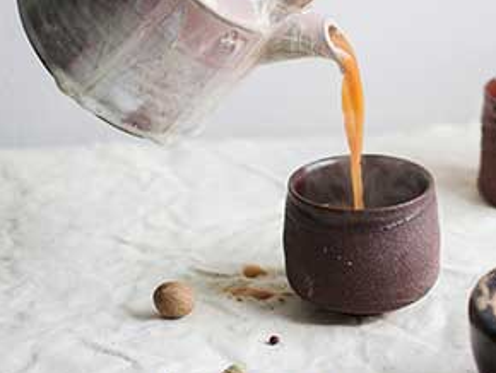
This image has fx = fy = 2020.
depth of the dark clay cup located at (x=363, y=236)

The dark clay cup located at (x=363, y=236) sits about 42.0 in away.

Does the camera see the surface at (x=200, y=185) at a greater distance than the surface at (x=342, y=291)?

Yes.

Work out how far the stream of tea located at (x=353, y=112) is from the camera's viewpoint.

I'd estimate 44.3 in.

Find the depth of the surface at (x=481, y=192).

Somewhere near 50.5 in.

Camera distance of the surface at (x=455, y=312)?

43.5 in or so.

